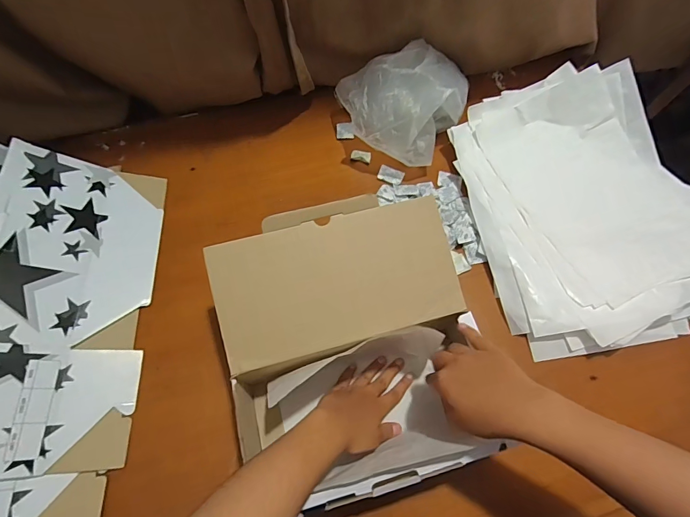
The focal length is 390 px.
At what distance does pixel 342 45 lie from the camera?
0.598 meters

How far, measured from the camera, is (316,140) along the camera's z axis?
680 mm

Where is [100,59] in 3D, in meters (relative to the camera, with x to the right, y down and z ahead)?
(-0.350, -0.285, 0.553)

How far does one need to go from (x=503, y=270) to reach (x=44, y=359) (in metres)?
0.614

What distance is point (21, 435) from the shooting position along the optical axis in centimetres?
44.0

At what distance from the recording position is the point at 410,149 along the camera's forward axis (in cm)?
61.0

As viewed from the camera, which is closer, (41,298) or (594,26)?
(41,298)

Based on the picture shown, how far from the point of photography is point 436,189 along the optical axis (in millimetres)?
633

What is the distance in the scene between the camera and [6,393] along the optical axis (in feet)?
1.453

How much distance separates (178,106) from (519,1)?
55.8cm

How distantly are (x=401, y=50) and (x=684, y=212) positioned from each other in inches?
19.42

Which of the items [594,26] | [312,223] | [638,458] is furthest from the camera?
[594,26]

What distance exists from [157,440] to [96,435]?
6.9 centimetres

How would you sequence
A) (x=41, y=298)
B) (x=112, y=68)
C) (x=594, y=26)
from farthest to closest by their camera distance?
(x=594, y=26)
(x=112, y=68)
(x=41, y=298)

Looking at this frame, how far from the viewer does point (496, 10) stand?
1.920ft

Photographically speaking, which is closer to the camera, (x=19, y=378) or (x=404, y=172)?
(x=19, y=378)

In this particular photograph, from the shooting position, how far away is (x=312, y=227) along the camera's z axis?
448 millimetres

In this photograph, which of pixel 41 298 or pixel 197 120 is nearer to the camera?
pixel 41 298

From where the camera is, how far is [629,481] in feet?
0.948

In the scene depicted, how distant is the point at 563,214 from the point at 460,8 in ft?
1.114

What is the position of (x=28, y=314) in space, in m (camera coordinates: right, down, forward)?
(-0.392, 0.070, 0.478)

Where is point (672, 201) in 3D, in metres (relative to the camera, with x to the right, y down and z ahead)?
(0.491, -0.086, 0.579)

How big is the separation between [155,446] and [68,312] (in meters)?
0.207
